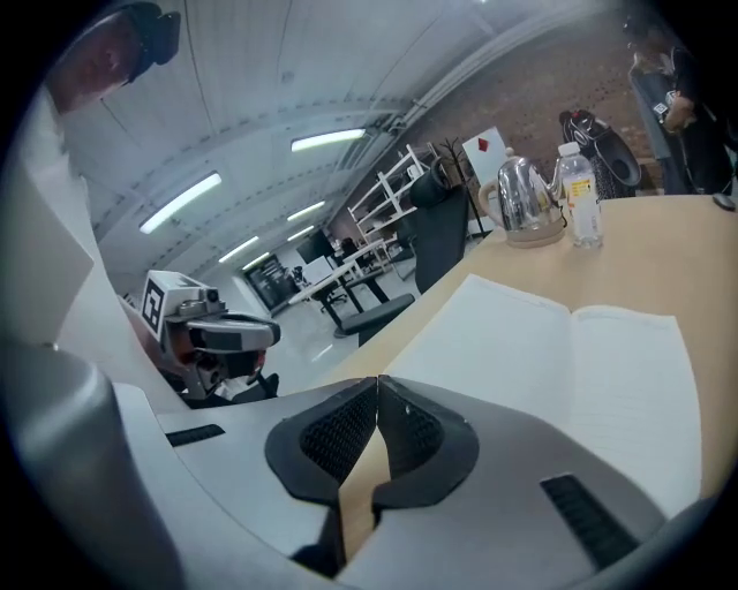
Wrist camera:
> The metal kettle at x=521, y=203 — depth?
The metal kettle at x=521, y=203 sits about 312 mm away.
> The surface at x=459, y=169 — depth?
The surface at x=459, y=169 sits about 2174 mm away.
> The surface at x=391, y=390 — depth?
The surface at x=391, y=390 sits about 92 mm away.
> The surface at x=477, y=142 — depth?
The surface at x=477, y=142 sits about 1590 mm away.
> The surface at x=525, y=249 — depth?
The surface at x=525, y=249 sits about 339 mm away.
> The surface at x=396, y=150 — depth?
The surface at x=396, y=150 sits about 2974 mm away.
